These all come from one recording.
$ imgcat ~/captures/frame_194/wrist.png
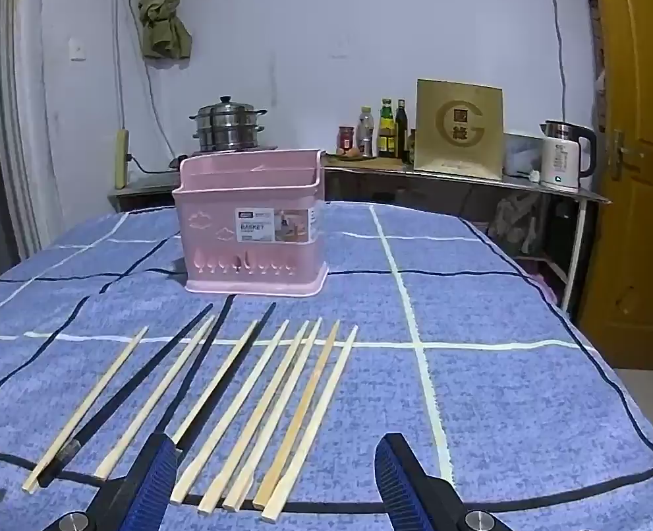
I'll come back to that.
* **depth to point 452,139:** 124.9 cm.
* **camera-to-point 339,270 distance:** 46.5 cm.
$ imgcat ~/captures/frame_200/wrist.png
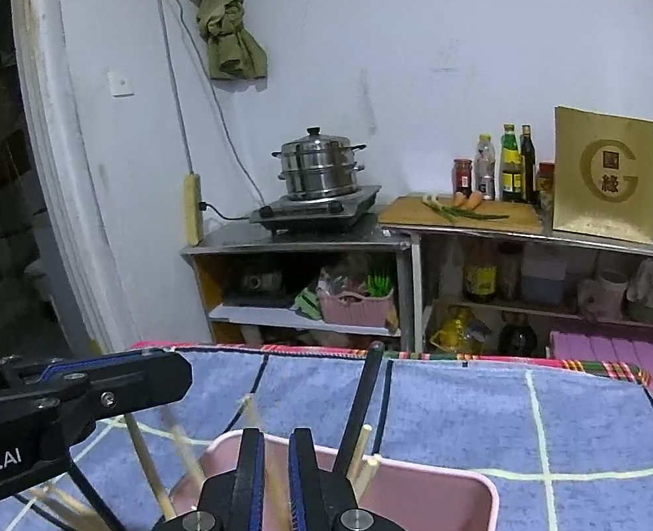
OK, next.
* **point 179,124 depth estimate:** 127.3 cm.
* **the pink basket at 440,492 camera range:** 16.5 cm.
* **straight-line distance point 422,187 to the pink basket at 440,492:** 137.7 cm.
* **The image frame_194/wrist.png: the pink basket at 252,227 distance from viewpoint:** 38.9 cm.
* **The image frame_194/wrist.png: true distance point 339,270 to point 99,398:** 29.5 cm.
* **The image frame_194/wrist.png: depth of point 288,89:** 169.6 cm.
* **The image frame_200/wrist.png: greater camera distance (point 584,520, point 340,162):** Point 340,162.
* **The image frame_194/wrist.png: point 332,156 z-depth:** 141.5 cm.
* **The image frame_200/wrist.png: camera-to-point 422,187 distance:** 145.0 cm.
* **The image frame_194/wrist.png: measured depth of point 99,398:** 24.3 cm.
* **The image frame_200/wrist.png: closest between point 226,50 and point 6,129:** Point 226,50.
